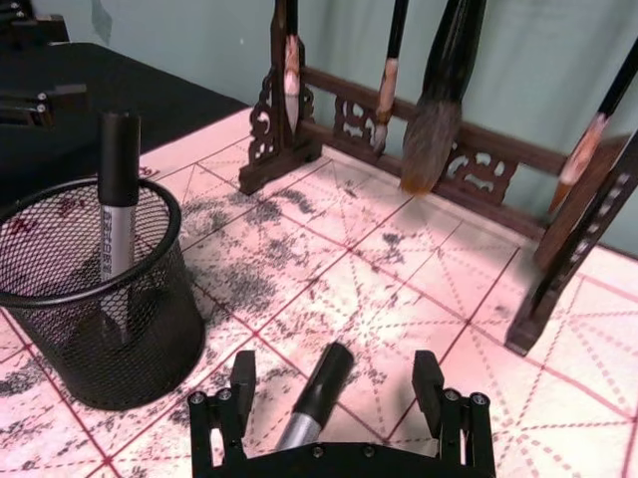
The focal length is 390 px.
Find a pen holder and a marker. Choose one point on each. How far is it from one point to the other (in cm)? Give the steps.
Pen holder: at (101, 300), depth ≈ 16.3 cm
Marker: at (316, 391), depth ≈ 20.8 cm
Offset across the image ≈ 10.6 cm
Depth offset = 20.8 - 16.3 = 4.5 cm
Total distance = √(offset across the image² + depth offset²) = √(10.6² + 4.5²) = 11.5 cm
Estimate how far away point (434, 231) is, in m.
0.332
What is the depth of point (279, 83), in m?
0.323
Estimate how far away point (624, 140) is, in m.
0.196
